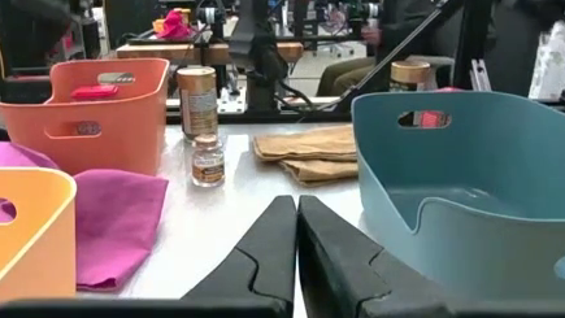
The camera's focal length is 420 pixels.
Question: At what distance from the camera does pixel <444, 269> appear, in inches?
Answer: 10.5 in from the camera.

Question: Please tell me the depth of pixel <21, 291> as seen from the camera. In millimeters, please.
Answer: Roughly 194 mm.

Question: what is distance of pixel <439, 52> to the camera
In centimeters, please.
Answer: About 78.4 cm from the camera.

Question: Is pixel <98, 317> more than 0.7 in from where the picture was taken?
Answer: Yes

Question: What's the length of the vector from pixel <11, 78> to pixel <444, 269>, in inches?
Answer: Roughly 151.4 in in a straight line.

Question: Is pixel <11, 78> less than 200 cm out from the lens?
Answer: No

